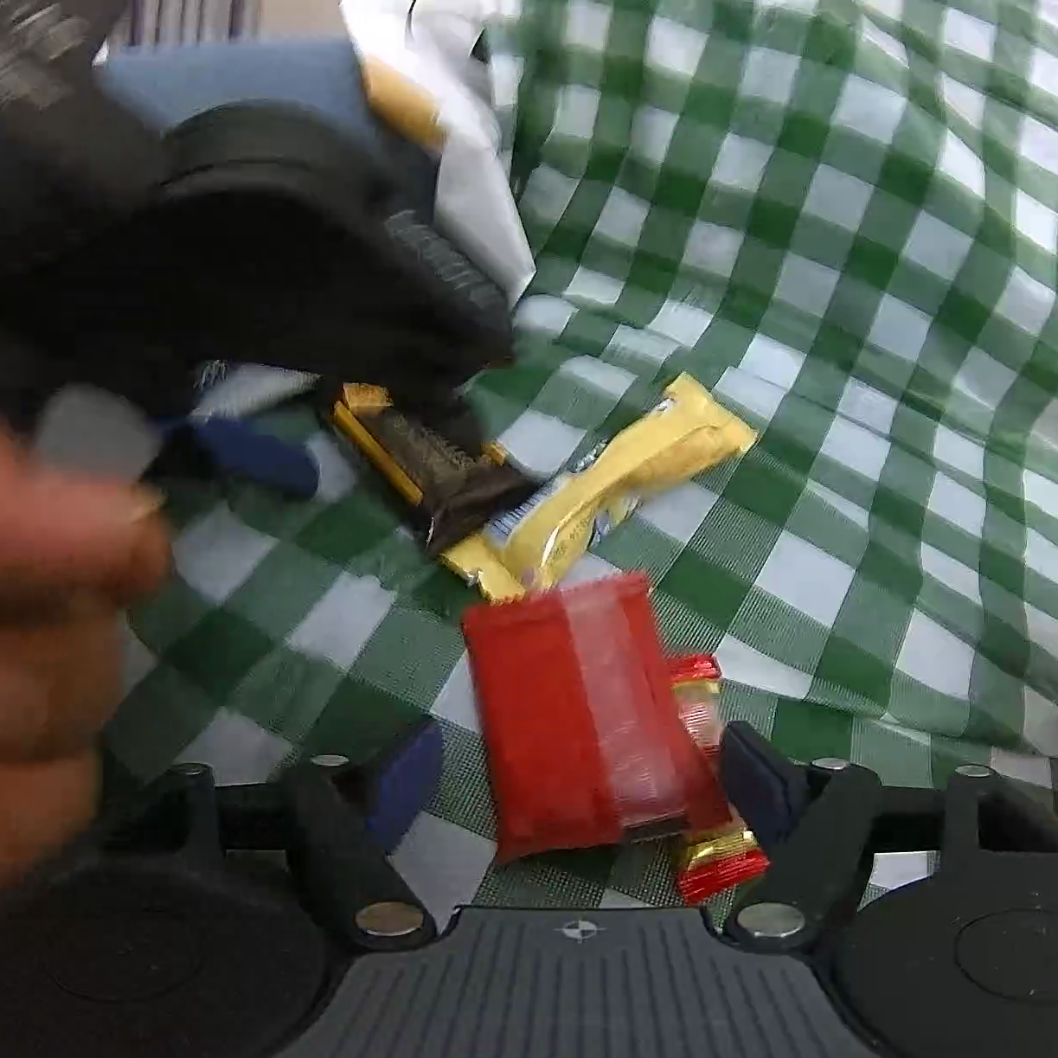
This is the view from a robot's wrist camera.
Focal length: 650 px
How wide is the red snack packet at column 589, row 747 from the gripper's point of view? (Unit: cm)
4.6
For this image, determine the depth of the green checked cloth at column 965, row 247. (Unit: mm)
267
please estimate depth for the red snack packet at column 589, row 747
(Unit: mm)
144
